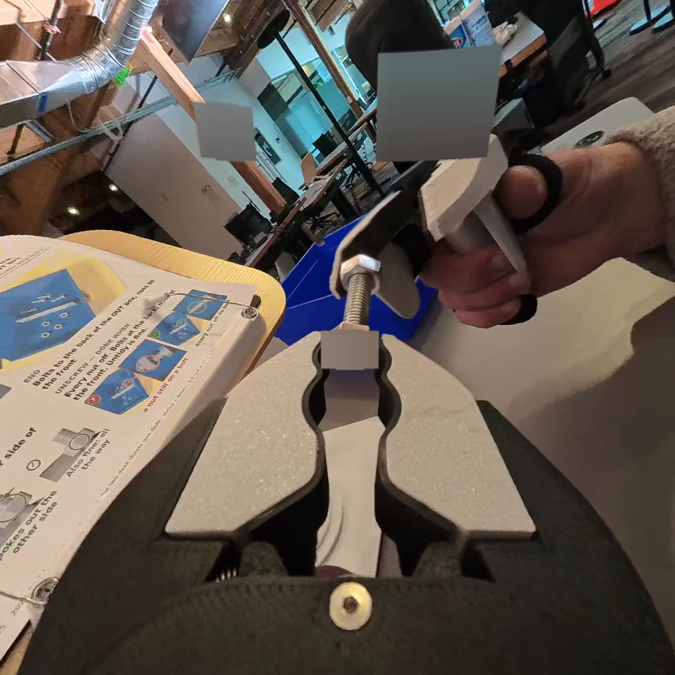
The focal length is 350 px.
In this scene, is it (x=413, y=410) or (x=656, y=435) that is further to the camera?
(x=656, y=435)

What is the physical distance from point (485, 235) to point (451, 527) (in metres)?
0.186

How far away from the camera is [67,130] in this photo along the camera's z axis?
4.827 meters

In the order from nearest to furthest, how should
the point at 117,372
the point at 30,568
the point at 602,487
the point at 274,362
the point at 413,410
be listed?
the point at 413,410 < the point at 274,362 < the point at 30,568 < the point at 602,487 < the point at 117,372

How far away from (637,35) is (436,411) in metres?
4.407

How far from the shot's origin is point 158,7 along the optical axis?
13.367ft

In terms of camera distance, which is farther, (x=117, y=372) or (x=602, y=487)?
(x=117, y=372)

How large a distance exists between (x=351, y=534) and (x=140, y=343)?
8.94 inches

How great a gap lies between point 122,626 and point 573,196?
24.7 cm

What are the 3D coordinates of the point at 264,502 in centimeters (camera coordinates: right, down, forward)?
(-1.4, 3.2, 6.5)

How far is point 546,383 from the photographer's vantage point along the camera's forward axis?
0.857 ft

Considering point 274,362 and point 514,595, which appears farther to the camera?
point 274,362

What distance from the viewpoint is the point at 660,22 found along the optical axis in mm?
2687

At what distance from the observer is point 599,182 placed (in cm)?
19.8

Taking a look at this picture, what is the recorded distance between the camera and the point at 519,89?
5.649 feet

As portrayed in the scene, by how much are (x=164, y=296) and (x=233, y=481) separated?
0.900 feet

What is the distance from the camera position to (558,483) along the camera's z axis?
0.217ft

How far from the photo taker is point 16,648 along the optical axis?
14.9 cm

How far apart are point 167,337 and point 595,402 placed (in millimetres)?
317

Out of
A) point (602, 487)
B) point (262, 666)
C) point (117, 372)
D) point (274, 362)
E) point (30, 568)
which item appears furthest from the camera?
point (117, 372)

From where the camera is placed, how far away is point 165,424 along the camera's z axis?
0.205 metres

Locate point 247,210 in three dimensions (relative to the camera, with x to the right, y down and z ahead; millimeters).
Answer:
(-938, -1302, 3833)

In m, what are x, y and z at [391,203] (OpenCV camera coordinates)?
(0.029, -0.069, 0.188)
